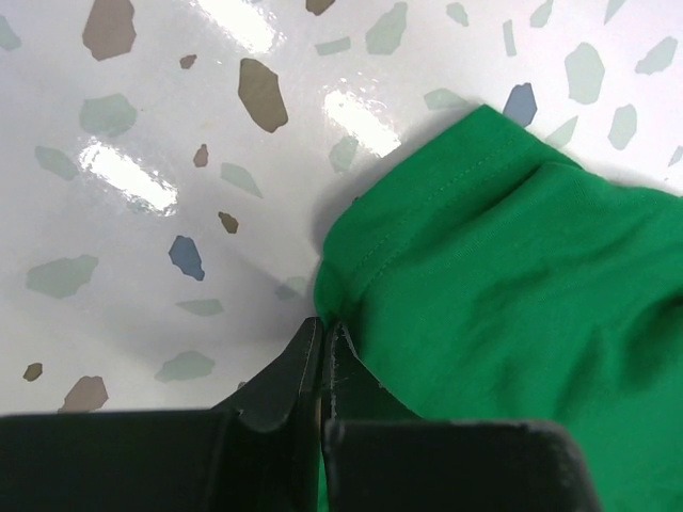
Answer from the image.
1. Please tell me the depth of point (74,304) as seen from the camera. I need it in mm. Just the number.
131
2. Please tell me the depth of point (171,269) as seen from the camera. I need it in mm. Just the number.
133
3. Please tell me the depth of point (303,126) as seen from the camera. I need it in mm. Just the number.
128
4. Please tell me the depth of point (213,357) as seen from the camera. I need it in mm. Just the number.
147
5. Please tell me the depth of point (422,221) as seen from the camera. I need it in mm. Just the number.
140
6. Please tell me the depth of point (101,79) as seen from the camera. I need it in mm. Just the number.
113
